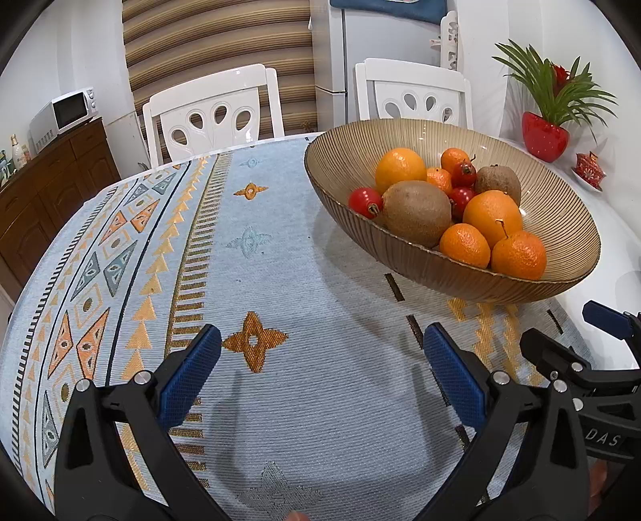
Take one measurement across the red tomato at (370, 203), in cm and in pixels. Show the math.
Actual span ≈ 2.7 cm
Edge pixels: (351, 193), (381, 209)
Apparent span = √((381 − 351)² + (209 − 193)²) = 34 px
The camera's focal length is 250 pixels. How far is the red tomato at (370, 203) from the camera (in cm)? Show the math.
Depth = focal length × actual span ÷ apparent span = 250 × 2.7 ÷ 34 = 19.9 cm
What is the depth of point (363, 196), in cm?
19.1
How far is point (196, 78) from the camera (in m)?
1.149
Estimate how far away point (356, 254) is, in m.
0.202
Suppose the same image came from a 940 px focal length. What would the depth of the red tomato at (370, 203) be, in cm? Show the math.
Depth = focal length × actual span ÷ apparent span = 940 × 2.7 ÷ 34 = 74.6 cm
